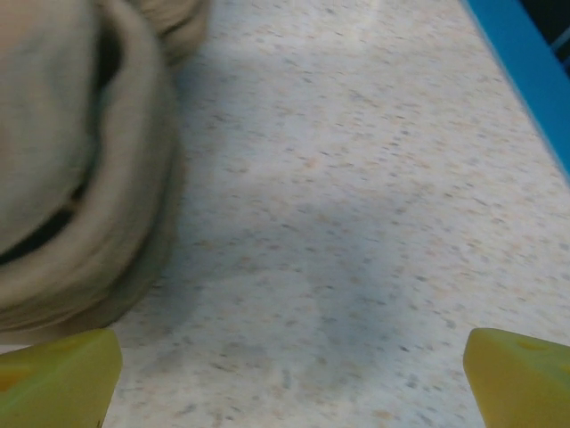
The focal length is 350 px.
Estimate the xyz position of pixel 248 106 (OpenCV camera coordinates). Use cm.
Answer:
(-2.3, -6.6, 20.7)

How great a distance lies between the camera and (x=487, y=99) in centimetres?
23.9

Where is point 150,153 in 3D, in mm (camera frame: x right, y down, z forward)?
(-37, -17, 94)

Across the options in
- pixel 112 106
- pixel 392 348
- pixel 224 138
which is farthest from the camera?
pixel 224 138

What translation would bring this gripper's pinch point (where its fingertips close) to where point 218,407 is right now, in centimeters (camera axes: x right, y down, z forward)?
(-3.0, 4.5, 5.3)

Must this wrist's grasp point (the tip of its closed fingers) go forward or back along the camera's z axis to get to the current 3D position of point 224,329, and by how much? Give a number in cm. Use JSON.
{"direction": "forward", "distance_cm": 6.5}

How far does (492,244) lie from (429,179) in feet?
0.165

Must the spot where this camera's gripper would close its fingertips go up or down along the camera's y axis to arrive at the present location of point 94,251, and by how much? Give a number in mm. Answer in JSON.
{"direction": "up", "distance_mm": 27}

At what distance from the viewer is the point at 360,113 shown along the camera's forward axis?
21.7 centimetres

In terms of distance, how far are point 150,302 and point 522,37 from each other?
336 mm

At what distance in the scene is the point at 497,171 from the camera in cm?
21.5

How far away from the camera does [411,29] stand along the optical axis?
0.836ft

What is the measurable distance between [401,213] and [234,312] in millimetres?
104

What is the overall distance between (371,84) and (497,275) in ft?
0.455

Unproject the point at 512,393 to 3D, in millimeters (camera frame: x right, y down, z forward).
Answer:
(49, 38, 75)

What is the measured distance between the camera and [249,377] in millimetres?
152

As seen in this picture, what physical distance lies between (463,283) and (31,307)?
185mm

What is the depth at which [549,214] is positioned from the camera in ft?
0.684

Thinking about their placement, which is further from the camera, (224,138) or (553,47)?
(553,47)

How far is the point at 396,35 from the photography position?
0.250 metres

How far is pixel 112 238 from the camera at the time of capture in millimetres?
82

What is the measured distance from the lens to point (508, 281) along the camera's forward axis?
18.7 centimetres

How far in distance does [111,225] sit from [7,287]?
0.023 m

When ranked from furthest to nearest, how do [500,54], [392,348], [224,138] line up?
[500,54] → [224,138] → [392,348]

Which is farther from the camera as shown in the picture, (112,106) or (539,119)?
(539,119)

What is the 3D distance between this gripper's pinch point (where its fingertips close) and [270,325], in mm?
71
